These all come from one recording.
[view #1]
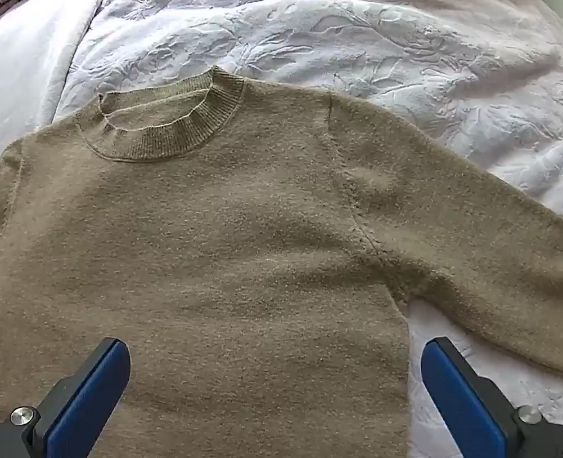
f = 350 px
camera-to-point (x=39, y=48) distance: 365 millimetres
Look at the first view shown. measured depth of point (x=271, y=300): 251 millimetres
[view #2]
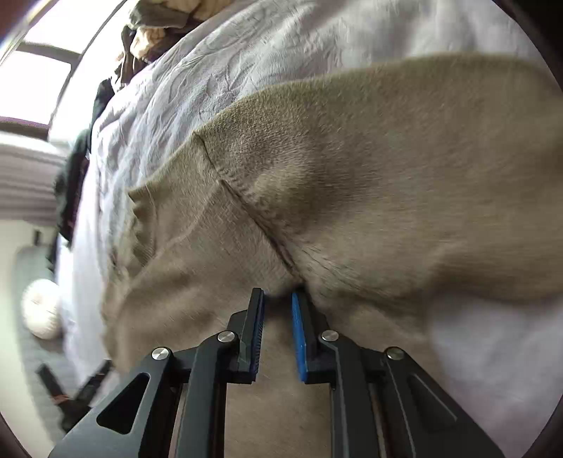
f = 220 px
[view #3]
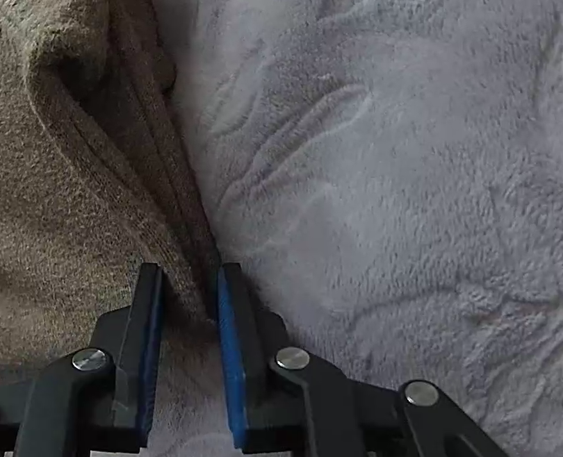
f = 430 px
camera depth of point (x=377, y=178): 105 millimetres
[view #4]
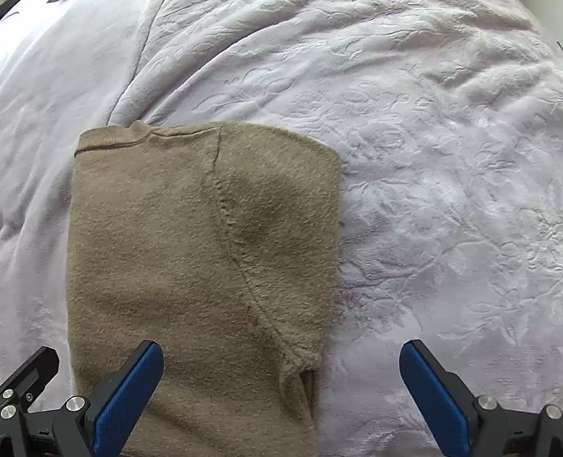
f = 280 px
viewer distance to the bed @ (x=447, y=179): 207 millimetres
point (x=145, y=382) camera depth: 89 millimetres
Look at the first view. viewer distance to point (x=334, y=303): 247 millimetres
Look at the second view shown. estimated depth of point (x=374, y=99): 89 millimetres
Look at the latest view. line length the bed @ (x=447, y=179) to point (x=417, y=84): 104 millimetres
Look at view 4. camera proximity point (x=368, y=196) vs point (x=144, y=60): point (x=368, y=196)
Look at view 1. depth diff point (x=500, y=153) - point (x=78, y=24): -107 millimetres
